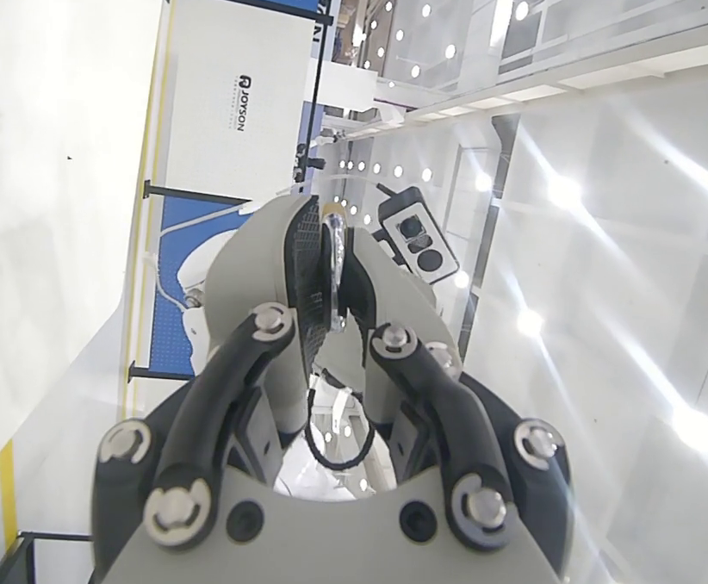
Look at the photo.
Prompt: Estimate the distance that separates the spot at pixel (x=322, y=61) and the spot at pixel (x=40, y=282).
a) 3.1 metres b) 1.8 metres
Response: a

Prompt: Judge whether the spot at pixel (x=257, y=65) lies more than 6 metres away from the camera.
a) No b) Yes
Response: a

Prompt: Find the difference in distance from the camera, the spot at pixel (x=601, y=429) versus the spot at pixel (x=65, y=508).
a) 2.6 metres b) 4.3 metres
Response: b

